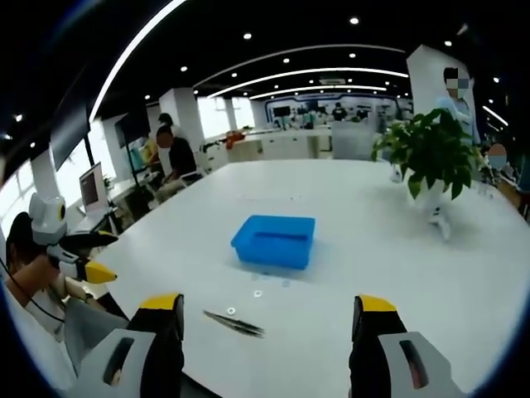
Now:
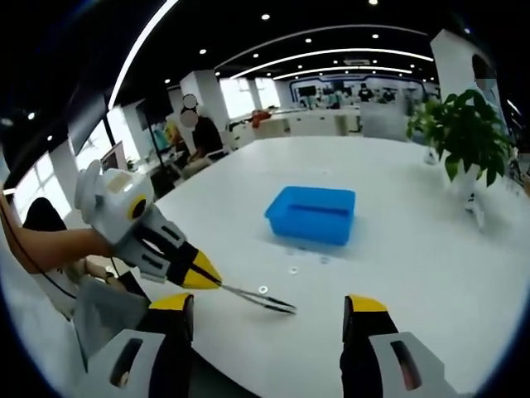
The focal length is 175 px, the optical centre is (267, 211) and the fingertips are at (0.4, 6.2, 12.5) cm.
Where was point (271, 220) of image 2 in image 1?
[237, 248]
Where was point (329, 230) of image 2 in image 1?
[290, 255]
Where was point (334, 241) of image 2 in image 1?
[294, 266]
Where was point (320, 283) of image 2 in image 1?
[282, 305]
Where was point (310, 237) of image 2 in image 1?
[273, 263]
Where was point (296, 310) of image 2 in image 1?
[264, 332]
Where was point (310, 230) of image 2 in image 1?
[272, 256]
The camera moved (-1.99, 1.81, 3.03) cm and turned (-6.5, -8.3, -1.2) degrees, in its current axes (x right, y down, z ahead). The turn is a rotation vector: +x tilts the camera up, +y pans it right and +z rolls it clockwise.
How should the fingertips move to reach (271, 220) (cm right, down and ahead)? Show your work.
In image 1: (237, 248)
Lens distortion: small
With the camera's turn undone = (237, 248) rotated by (6.5, 8.3, 1.2) degrees = (262, 227)
Shift in x = 262 - 271 = -9 px, too small to triangulate
Depth by eye: about 34.0 cm
Right of the camera = (x - centre x) * depth / focal length = (271 - 267) * 34.0 / 175 = 0.8 cm
Down from the camera = (y - centre y) * depth / focal length = (220 - 211) * 34.0 / 175 = 1.7 cm
Offset = (right, down, depth) - fingertips = (0.8, 1.7, 34.0) - (0.4, 6.2, 12.5) = (0.4, -4.5, 21.5) cm
If I closed now, would that point be between the fingertips? no
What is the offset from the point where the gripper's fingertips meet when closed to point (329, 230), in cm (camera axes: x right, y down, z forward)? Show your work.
In image 1: (290, 255)
Lens distortion: too large to triangulate
Depth by eye: about 28.9 cm
Right of the camera: about 10.7 cm
Down from the camera: about 3.2 cm
Offset = (right, down, depth) - fingertips = (10.7, 3.2, 28.9) - (0.4, 6.2, 12.5) = (10.3, -3.0, 16.4) cm
If I closed now, would that point be between the fingertips? no
